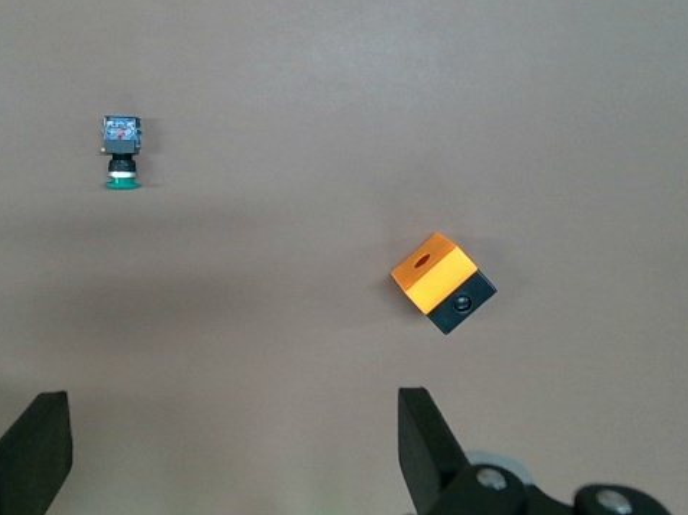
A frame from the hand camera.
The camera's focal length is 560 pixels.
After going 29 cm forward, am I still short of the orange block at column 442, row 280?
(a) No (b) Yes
(b)
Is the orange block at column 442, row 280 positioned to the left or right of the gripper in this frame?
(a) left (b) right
(b)
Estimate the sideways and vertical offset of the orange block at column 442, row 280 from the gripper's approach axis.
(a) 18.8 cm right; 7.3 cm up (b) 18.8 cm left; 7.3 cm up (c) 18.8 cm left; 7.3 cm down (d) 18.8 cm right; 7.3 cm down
(d)
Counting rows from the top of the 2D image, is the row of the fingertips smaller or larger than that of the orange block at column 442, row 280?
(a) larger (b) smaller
(a)
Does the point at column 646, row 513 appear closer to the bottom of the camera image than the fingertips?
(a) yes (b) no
(a)
